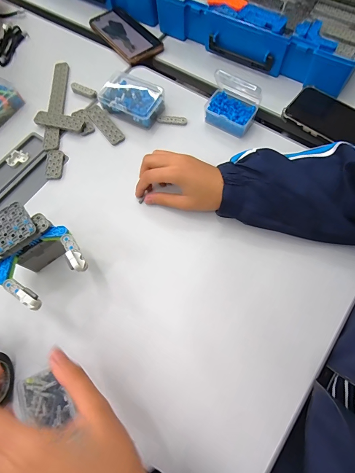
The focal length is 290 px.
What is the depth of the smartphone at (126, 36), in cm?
55.0
